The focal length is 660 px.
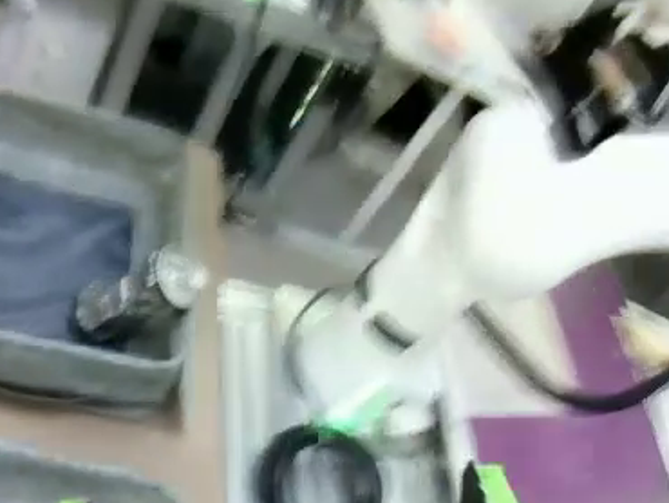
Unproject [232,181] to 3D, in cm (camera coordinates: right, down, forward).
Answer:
(-30.7, -21.5, 197.9)

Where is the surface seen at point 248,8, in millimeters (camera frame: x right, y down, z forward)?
(-199, -611, 1555)

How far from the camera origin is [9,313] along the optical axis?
0.51 metres

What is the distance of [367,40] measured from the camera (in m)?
1.67

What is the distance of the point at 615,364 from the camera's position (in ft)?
3.42

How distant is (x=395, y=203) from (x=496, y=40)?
2.744 ft

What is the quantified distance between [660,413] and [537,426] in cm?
36.5

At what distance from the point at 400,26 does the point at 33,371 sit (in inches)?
59.80

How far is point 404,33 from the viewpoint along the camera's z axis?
1.70 metres

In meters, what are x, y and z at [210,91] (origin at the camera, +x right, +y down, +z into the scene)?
(-0.331, -0.446, 1.754)

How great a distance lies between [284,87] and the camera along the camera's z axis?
2.15m

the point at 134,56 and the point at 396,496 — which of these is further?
the point at 134,56

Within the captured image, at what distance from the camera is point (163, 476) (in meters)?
0.49

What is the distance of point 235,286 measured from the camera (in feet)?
2.85

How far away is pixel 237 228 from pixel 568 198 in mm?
1644

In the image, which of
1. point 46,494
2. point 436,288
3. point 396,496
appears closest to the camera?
point 46,494

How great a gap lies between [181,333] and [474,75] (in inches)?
57.69

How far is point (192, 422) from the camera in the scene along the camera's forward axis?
0.54 m

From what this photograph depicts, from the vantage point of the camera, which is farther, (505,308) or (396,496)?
(505,308)

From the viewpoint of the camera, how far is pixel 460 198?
0.62m

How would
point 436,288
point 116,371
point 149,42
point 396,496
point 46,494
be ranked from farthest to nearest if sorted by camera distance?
point 149,42
point 396,496
point 436,288
point 116,371
point 46,494

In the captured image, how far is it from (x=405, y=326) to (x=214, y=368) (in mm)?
220

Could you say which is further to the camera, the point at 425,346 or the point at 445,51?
the point at 445,51
